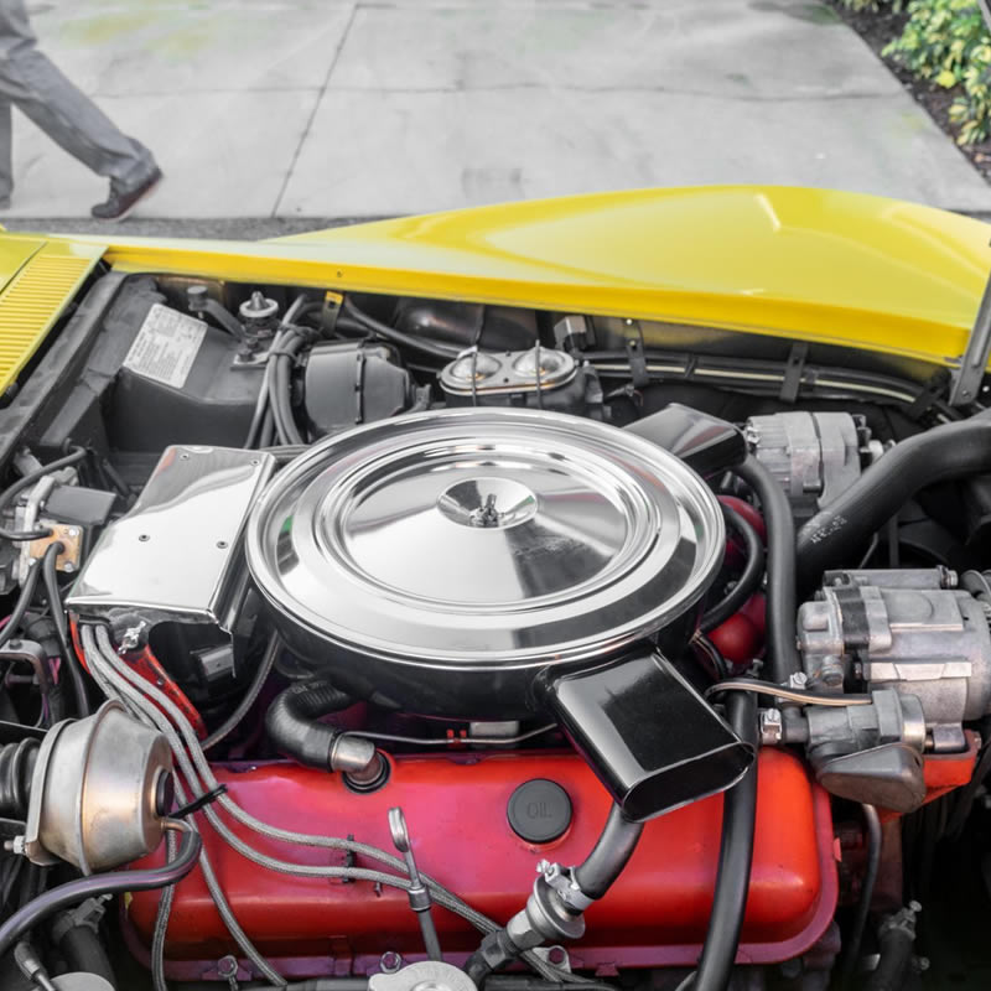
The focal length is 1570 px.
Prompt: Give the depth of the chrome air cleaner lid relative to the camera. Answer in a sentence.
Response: Seen from the camera, the chrome air cleaner lid lies at a depth of 4.4 ft.

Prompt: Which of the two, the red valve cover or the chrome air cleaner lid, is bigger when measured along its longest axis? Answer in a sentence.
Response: Size-wise, of the red valve cover and the chrome air cleaner lid, the bigger one is the red valve cover.

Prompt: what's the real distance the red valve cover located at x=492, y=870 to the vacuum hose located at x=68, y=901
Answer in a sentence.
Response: Measured point to point, the red valve cover located at x=492, y=870 and the vacuum hose located at x=68, y=901 are 1.1 ft apart.

